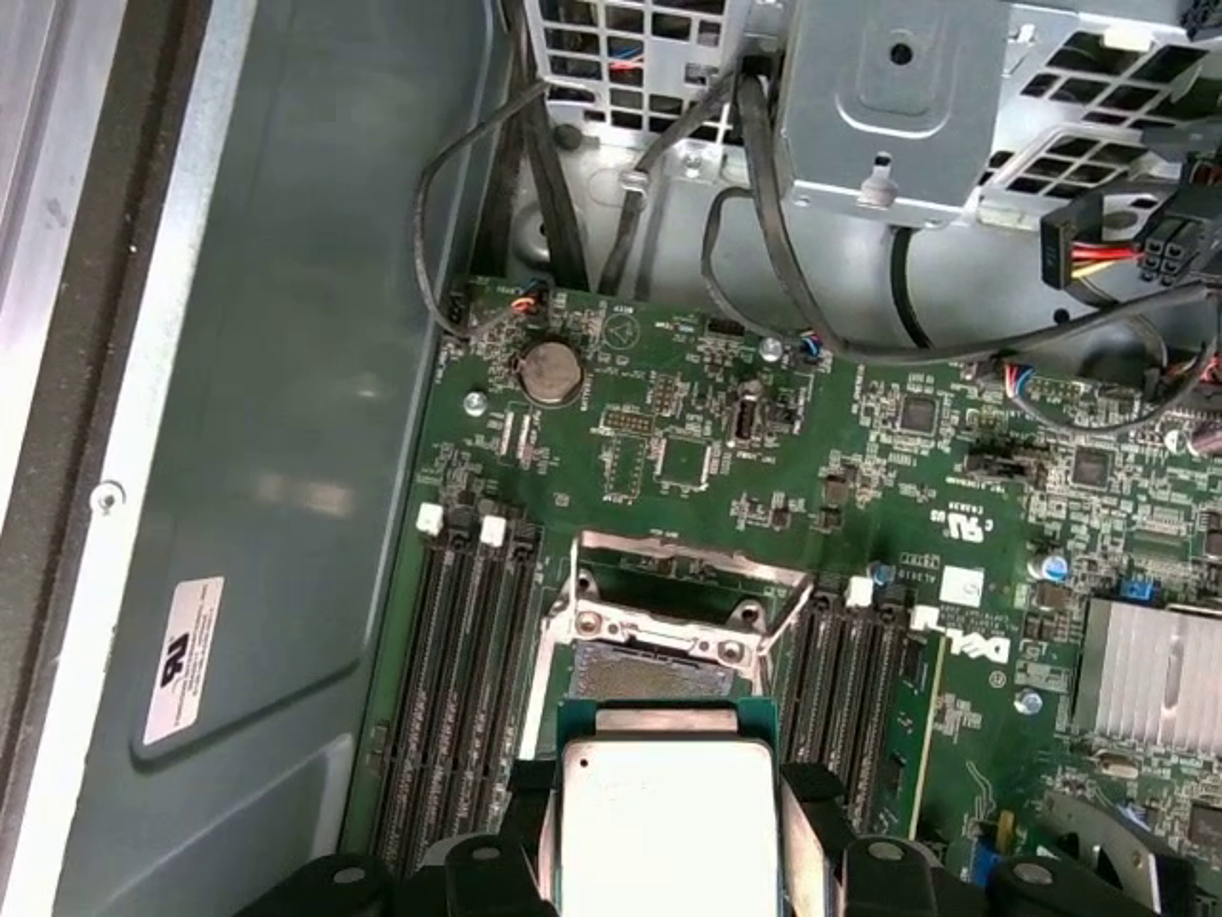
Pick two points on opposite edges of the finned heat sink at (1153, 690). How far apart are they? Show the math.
True size ≈ 4.1 cm
Edge pixels: (1145, 744), (1166, 612)
Size in pixels = √((1166 − 1145)² + (744 − 612)²) = 134 px
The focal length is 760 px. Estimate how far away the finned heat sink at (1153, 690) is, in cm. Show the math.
Depth = focal length × true size ÷ size in pixels = 760 × 4.1 ÷ 134 = 23.3 cm
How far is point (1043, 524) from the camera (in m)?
0.24
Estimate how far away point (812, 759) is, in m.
0.24
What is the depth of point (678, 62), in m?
0.22
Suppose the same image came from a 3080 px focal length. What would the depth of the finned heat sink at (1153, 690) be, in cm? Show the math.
Depth = focal length × true size ÷ size in pixels = 3080 × 4.1 ÷ 134 = 94.2 cm
